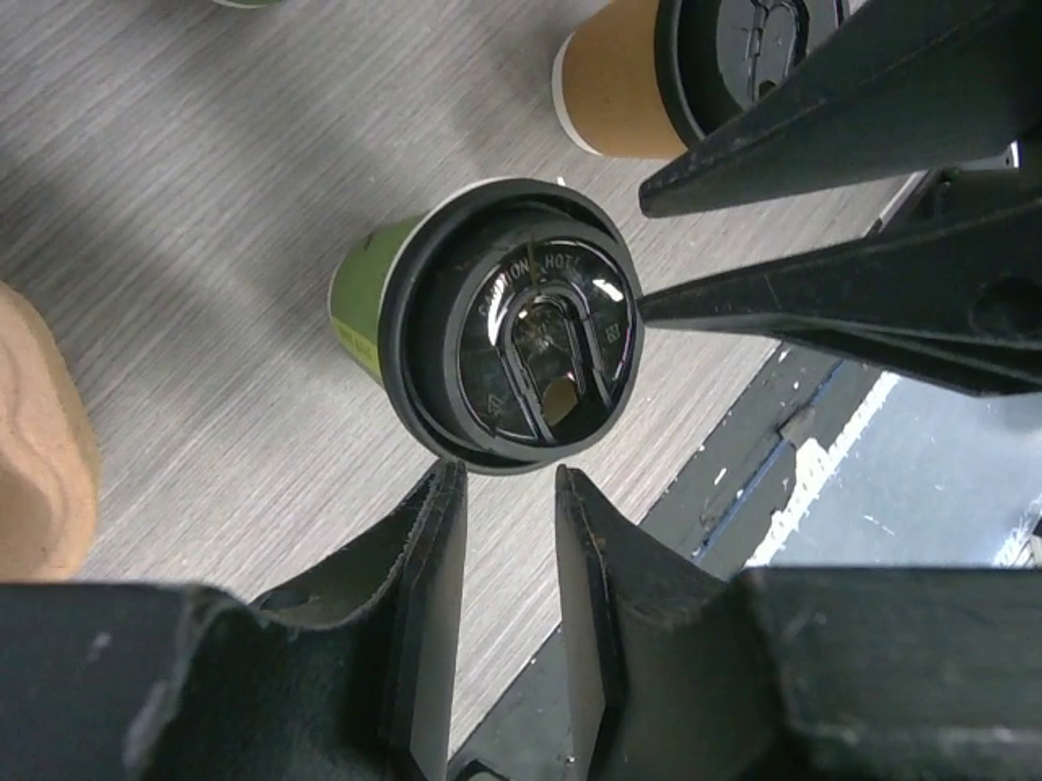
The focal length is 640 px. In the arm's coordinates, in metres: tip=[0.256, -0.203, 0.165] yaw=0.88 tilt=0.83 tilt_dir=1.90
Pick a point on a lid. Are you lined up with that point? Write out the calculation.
Lid: at (523, 353)
Going straight down, the gripper lands at: (444, 437)
Gap right in the image ≈ 0.023 m
Gap up in the image ≈ 0.022 m
Image right, in the arm's axes = (cos(yaw), sin(yaw)) = (cos(0.88), sin(0.88)) = (0.637, 0.771)
Image up, in the arm's axes = (-sin(yaw), cos(yaw)) = (-0.771, 0.637)
Move = gap right * image right + gap up * image up = 0.023 * (0.637, 0.771) + 0.022 * (-0.771, 0.637) = (-0.002, 0.032) m
New position = tip + move = (0.256, -0.203) + (-0.002, 0.032) = (0.254, -0.171) m
Distance to move = sqrt((-0.002)^2 + 0.032^2) = 0.032 m
Lined up (within 0.02 m)? 0.032 >= 0.02, so no
